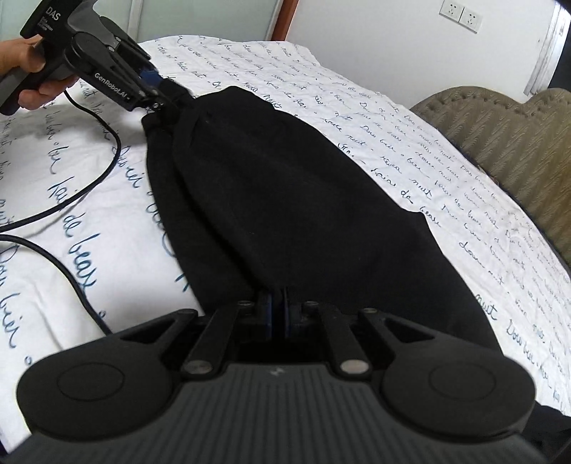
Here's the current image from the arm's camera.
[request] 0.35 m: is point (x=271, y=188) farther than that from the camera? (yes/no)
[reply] no
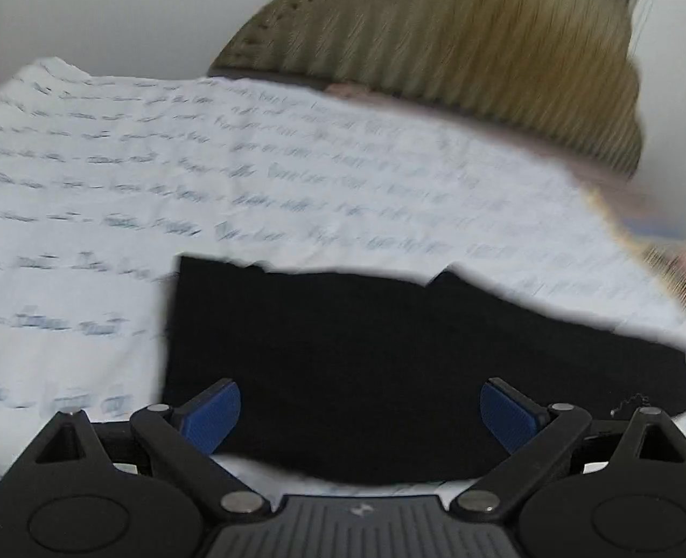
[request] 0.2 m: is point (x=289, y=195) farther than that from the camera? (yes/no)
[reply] yes
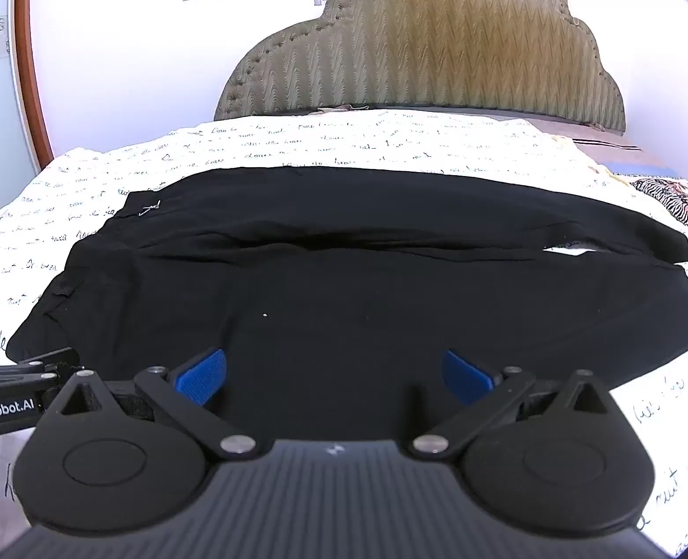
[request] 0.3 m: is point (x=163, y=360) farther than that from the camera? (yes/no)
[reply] no
